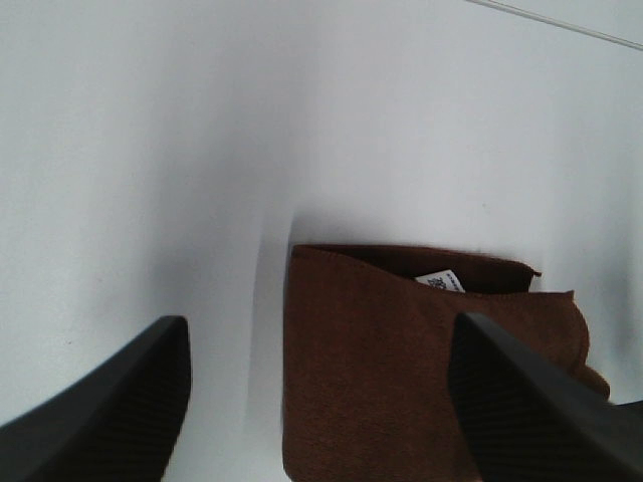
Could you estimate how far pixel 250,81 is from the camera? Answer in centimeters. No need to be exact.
27 centimeters
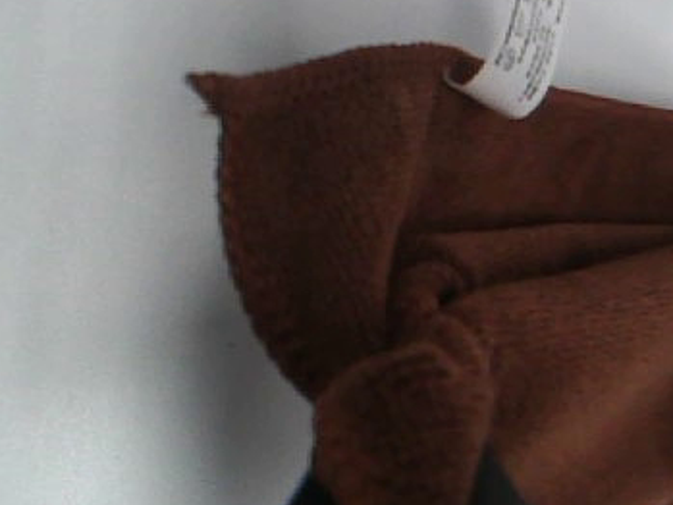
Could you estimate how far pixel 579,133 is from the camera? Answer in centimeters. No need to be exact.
23 centimeters
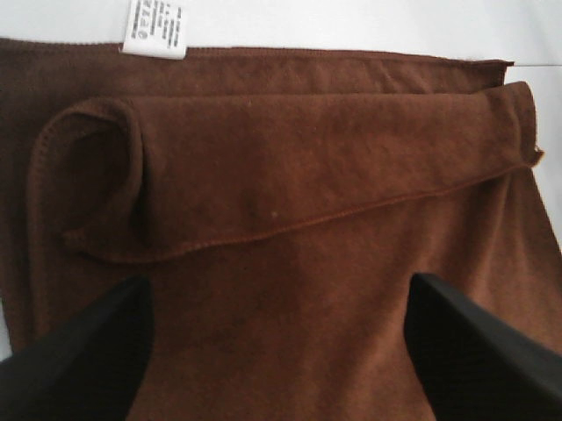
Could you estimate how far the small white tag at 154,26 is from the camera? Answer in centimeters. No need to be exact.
19 centimeters
